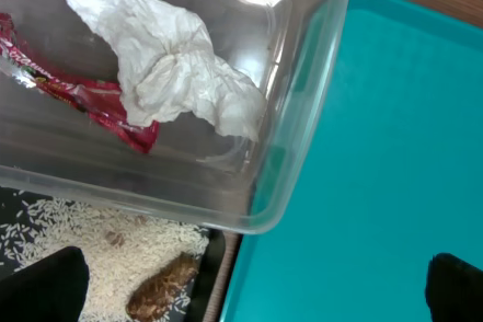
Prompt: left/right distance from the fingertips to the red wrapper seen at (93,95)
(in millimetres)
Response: About 118 millimetres to the left, I think.

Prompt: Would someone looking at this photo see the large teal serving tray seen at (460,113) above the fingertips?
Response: Yes.

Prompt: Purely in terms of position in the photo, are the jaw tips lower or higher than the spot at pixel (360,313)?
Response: The jaw tips are higher in the photo.

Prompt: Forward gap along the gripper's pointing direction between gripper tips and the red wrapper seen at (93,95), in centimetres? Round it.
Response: Around 17 centimetres to go.

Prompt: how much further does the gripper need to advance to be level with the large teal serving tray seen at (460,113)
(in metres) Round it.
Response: 0.25 metres along the approach axis.

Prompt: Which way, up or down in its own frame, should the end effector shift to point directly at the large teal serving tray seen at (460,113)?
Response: Move the gripper down.

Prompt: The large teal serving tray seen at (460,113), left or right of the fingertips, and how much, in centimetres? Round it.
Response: Close to 19 centimetres to the right.

